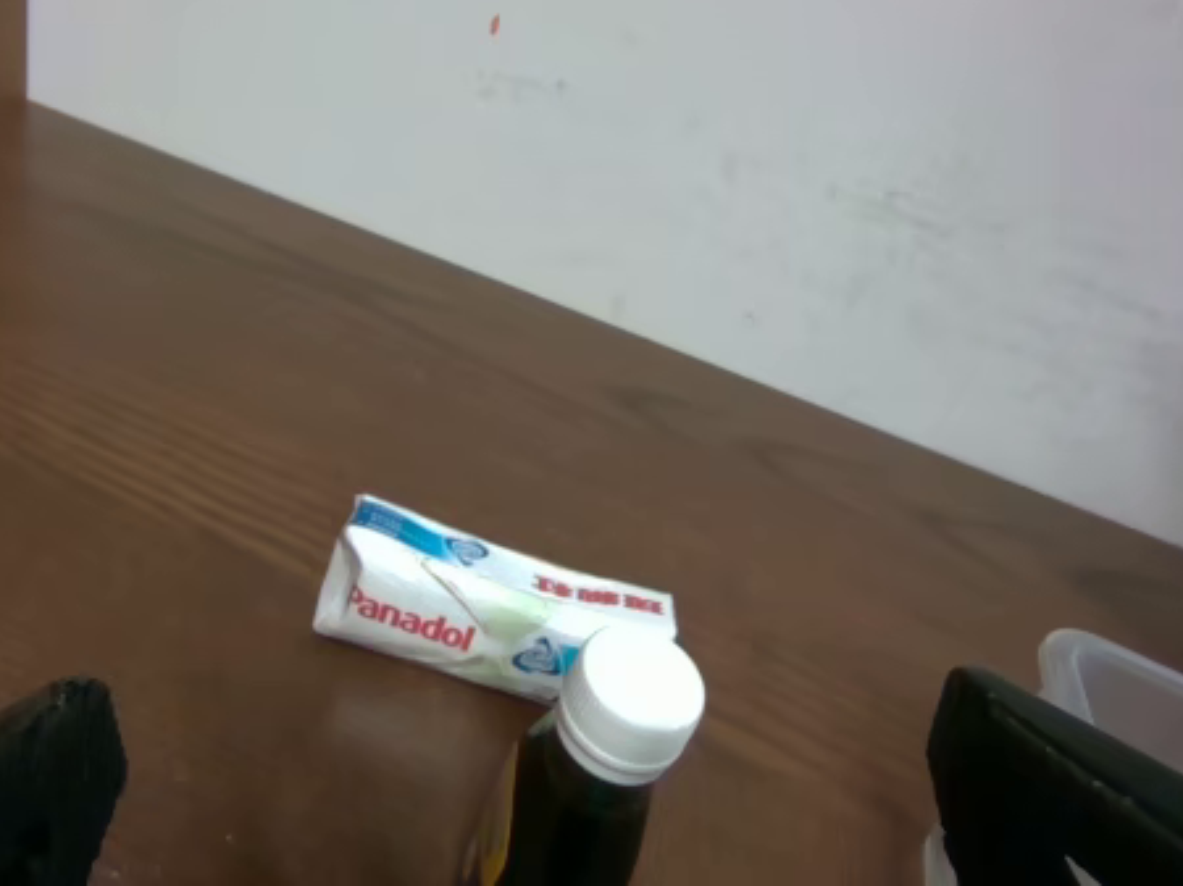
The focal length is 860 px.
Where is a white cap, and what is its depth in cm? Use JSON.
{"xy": [632, 703], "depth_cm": 18.3}
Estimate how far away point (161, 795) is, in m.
0.250
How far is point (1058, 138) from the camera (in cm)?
50.3
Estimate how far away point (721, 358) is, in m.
0.622
